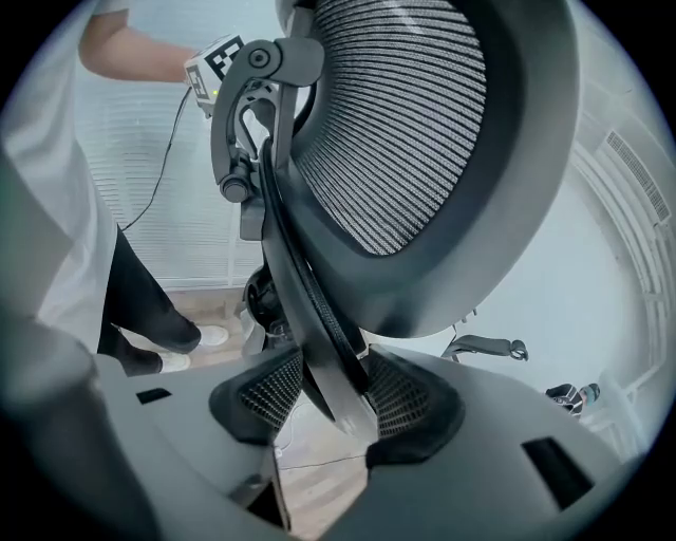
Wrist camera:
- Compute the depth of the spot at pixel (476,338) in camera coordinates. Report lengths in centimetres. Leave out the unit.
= 113.8
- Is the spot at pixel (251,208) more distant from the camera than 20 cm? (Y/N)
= N
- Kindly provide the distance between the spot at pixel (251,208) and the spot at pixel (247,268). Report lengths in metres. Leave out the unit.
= 0.854
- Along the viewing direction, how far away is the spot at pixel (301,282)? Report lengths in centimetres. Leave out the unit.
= 10.8
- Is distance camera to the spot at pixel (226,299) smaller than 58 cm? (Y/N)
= N
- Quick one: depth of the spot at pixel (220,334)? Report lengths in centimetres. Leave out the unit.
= 76.1
